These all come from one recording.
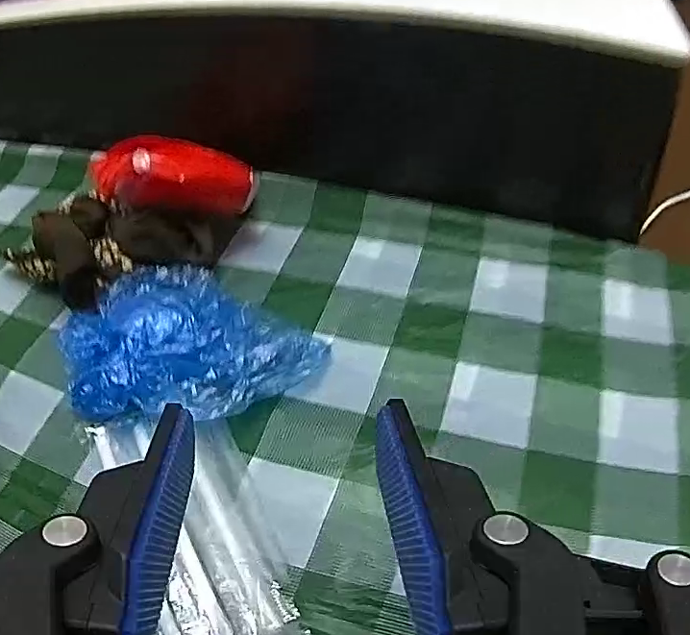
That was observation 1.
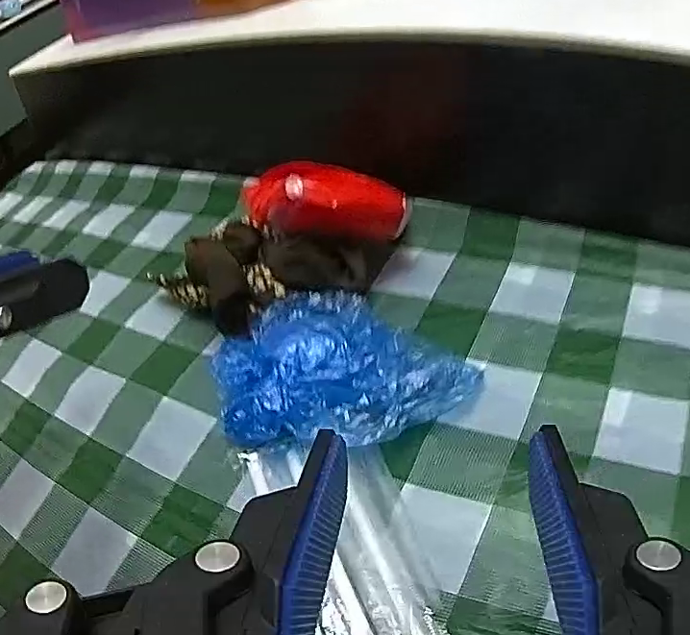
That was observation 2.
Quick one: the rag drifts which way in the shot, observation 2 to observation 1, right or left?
left
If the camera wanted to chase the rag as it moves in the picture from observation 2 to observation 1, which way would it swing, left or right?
left
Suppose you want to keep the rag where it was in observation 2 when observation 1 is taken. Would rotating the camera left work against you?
no
